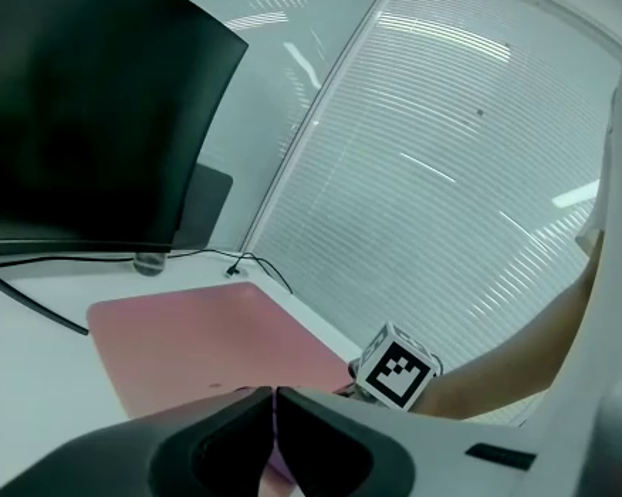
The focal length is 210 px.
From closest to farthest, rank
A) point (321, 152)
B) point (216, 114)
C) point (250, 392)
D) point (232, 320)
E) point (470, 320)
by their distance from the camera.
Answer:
1. point (250, 392)
2. point (232, 320)
3. point (216, 114)
4. point (470, 320)
5. point (321, 152)

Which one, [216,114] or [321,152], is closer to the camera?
[216,114]

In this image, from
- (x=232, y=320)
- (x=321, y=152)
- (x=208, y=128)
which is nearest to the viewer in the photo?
(x=208, y=128)

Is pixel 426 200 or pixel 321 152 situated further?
pixel 321 152

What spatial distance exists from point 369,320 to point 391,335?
1.578ft

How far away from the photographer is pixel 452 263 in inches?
22.84

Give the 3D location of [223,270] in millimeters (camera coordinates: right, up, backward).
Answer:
(-258, -62, -599)

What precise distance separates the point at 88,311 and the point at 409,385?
1.507 ft

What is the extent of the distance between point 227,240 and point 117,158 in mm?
557

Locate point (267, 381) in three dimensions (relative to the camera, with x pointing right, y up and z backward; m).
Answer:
(-0.070, -0.228, -0.319)

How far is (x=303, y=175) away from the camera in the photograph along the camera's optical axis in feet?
2.574

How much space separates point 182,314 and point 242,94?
57.4 centimetres

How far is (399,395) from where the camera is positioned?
187 mm

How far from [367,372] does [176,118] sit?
1.304 ft

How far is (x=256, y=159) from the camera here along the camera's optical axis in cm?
67.3

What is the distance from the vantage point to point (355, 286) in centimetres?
68.9

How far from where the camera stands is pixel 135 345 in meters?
0.230

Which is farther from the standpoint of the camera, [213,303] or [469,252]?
[469,252]

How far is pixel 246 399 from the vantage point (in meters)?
0.076

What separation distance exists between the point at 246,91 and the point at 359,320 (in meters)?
0.756

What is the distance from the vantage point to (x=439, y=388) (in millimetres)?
204

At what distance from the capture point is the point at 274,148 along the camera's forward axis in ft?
2.334

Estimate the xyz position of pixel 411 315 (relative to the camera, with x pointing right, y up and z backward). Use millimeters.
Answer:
(309, -196, -615)
